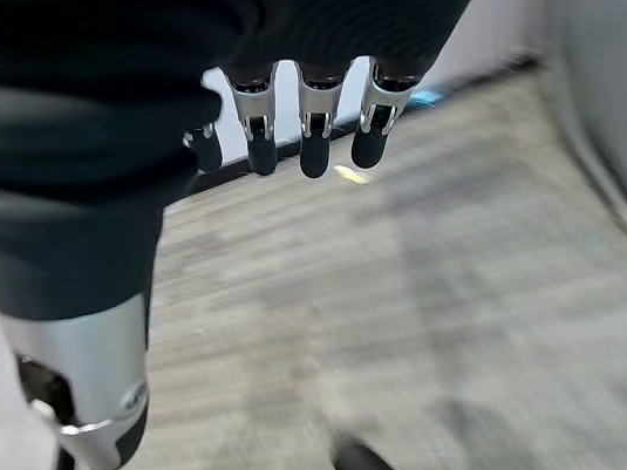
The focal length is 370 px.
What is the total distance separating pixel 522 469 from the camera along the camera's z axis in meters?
0.524

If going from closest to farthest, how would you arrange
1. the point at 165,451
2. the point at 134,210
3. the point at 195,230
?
1. the point at 134,210
2. the point at 165,451
3. the point at 195,230

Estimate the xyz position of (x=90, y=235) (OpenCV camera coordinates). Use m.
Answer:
(-0.036, 0.000, 0.058)

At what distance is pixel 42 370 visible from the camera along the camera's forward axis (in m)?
0.063

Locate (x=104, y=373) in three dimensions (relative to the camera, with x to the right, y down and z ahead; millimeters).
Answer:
(-40, 26, 67)

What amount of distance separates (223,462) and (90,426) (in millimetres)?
709

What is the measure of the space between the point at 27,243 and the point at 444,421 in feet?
2.139

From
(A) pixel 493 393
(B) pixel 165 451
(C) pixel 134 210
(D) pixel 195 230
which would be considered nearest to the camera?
(C) pixel 134 210

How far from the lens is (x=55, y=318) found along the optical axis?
2.33 inches

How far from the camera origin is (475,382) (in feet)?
1.955

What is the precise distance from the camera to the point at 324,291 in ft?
2.494

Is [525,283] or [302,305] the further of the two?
[302,305]

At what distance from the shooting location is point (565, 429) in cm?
53.2

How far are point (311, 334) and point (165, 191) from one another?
0.687 m

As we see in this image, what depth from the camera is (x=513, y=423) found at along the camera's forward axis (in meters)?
0.554

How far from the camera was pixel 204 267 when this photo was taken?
0.891 meters

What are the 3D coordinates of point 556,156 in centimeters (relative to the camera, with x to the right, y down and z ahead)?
(45.7, -14.6, 75.2)

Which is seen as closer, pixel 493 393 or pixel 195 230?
pixel 493 393

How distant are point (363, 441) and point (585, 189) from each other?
0.587 meters

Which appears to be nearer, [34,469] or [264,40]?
[264,40]

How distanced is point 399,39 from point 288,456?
0.692 m

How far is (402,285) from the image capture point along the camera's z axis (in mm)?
714

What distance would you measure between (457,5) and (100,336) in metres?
0.095
